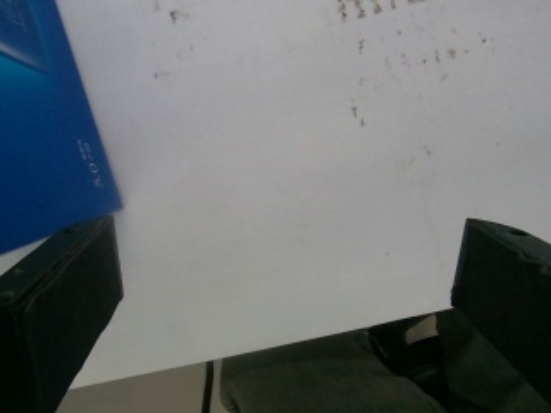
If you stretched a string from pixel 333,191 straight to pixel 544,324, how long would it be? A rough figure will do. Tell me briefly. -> Pixel 333,191 and pixel 544,324 sit about 21 centimetres from each other.
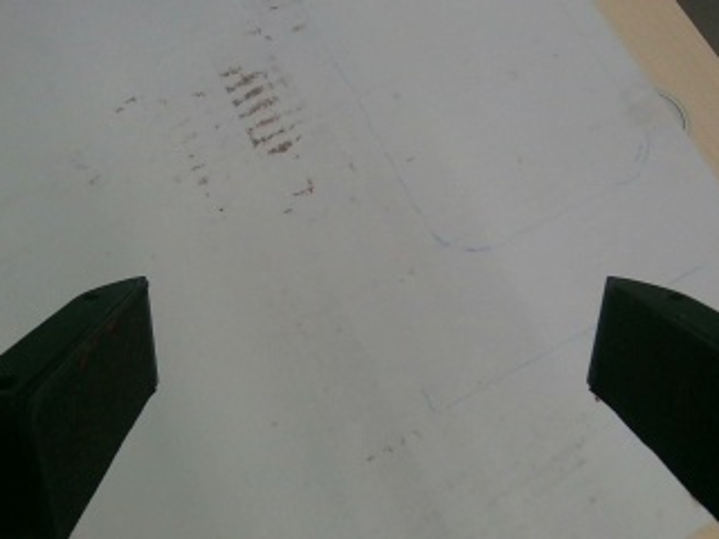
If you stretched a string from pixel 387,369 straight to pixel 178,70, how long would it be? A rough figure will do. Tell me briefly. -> Pixel 387,369 and pixel 178,70 sit about 24 centimetres from each other.
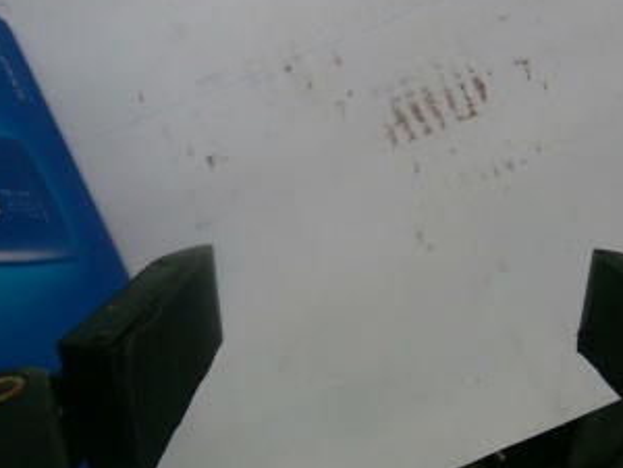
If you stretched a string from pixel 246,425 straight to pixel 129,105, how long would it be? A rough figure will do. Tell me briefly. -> Pixel 246,425 and pixel 129,105 sit about 22 centimetres from each other.
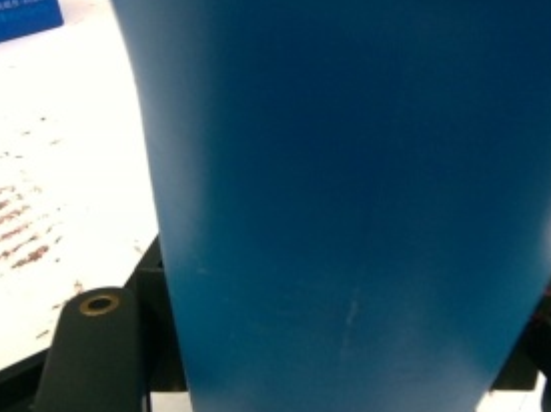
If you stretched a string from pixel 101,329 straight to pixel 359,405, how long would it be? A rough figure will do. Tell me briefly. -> Pixel 101,329 and pixel 359,405 sit about 4 centimetres from each other.
